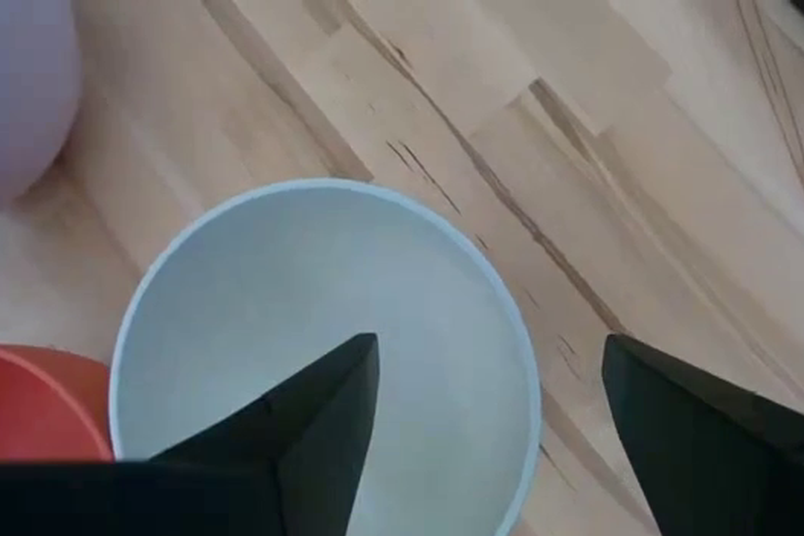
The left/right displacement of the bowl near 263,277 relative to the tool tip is 0.086 m to the left.
